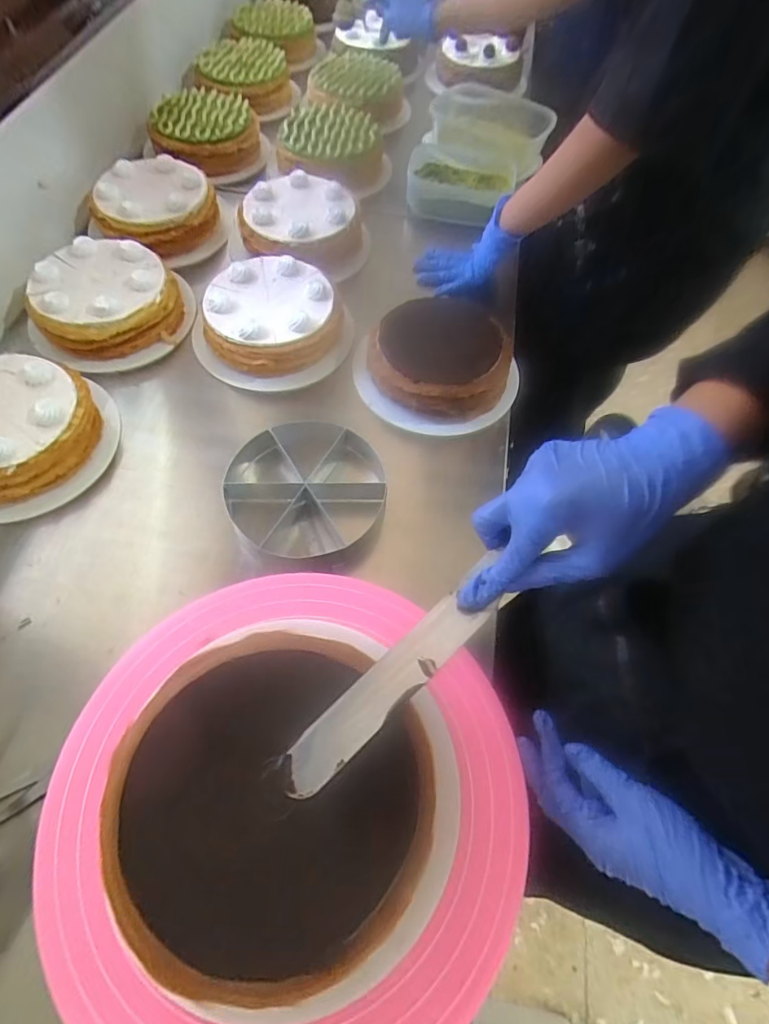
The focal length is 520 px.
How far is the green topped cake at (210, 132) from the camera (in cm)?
89.5
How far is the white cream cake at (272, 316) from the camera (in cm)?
68.5
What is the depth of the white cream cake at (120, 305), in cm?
68.5
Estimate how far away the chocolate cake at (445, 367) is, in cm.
65.9
